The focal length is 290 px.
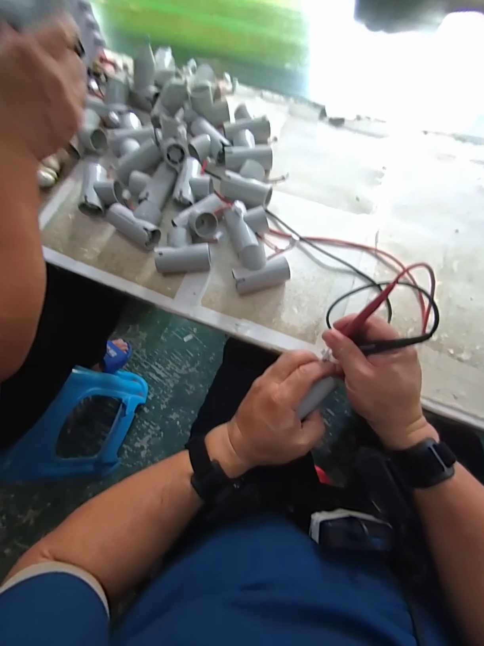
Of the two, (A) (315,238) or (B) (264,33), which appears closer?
(A) (315,238)

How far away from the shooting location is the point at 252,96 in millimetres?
519

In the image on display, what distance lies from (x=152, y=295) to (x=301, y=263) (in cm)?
21.7

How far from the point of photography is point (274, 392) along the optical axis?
1.021 feet

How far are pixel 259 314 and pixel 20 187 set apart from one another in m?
0.298

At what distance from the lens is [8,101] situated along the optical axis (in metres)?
0.265

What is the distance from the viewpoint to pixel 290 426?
0.306m

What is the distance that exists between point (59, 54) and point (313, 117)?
1.266ft

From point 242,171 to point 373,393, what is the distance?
0.354m

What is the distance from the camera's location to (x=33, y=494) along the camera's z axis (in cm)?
101.1

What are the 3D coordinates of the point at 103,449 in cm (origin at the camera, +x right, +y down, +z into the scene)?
(-44.1, 40.2, 91.5)

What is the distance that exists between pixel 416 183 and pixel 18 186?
1.746 feet

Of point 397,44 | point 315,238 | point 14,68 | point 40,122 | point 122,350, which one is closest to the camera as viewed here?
point 14,68

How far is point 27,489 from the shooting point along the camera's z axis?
1.008 metres

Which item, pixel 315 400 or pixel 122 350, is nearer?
pixel 315 400

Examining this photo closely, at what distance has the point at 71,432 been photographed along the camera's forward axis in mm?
1055

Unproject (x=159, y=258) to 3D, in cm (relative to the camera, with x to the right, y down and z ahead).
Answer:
(-11.0, -8.5, 38.3)

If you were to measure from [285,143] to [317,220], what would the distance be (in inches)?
6.51

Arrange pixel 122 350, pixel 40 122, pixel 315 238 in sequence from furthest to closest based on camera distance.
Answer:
pixel 122 350 > pixel 315 238 > pixel 40 122

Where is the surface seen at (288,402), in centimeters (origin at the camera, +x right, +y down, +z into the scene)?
(4.9, 8.4, 30.4)

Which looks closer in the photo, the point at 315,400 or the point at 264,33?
the point at 315,400

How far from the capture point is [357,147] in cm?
48.4

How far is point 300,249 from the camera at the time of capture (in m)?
0.417
